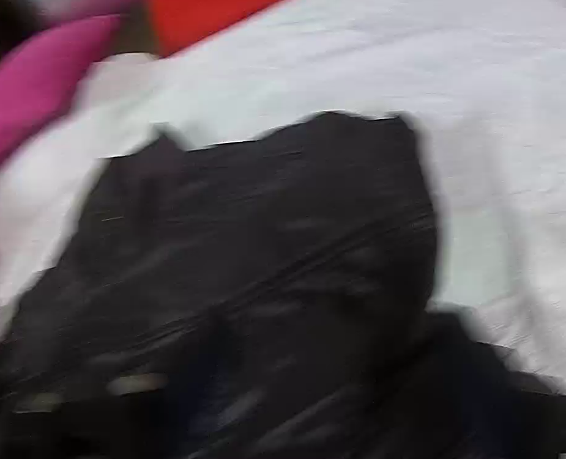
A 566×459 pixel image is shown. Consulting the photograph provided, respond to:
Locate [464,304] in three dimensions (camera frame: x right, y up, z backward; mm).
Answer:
(90, -39, -170)

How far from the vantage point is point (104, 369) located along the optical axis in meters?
0.243

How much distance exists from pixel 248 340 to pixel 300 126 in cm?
14.9

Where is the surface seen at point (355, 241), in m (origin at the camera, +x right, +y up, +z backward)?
(0.036, -0.006, -0.184)

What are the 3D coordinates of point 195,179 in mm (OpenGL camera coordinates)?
(-73, 40, -304)

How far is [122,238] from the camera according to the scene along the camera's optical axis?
0.312 metres

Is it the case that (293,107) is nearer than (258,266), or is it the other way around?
(258,266)

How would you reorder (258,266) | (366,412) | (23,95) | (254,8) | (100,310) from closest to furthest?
(366,412) → (258,266) → (100,310) → (23,95) → (254,8)

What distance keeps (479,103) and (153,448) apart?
0.895 ft

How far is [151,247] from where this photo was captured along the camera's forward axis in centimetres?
28.1

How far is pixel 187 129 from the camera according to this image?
39.5 centimetres

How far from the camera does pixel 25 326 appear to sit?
0.338 m

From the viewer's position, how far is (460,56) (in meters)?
0.268

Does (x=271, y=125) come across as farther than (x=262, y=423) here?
Yes

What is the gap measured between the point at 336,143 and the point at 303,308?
0.334ft

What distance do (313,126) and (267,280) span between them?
0.111 meters

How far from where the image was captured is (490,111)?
22.5 cm

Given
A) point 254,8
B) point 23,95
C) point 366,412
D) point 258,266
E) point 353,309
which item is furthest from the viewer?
point 254,8

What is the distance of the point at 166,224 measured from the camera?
0.941 feet

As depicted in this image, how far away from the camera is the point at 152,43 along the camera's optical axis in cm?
67.9

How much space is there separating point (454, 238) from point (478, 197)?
31 millimetres

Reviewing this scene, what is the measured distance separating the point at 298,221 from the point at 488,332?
0.383 ft

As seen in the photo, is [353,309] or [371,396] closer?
[371,396]
